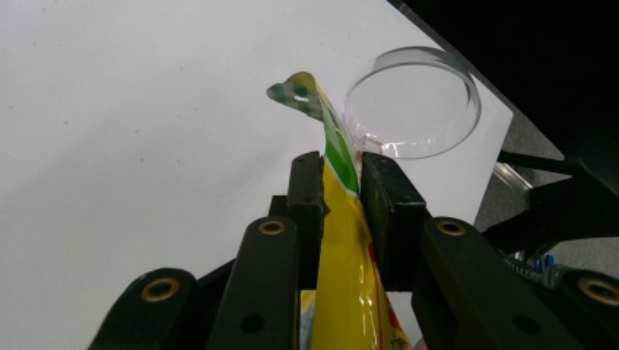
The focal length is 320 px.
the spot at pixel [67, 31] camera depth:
27.5 centimetres
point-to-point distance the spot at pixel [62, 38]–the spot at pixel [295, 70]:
21.3 centimetres
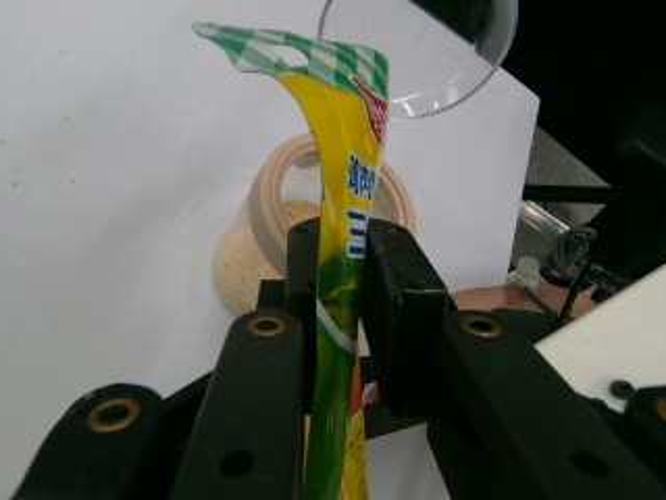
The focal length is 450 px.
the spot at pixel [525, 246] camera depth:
138.1 centimetres
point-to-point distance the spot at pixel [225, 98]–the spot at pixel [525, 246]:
124.9 centimetres
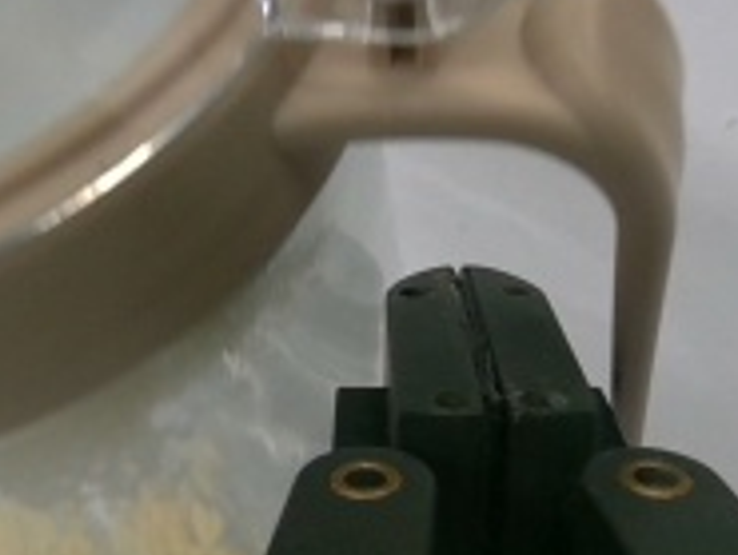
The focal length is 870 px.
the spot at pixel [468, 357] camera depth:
8.2 centimetres
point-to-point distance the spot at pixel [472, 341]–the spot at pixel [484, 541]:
1.9 centimetres
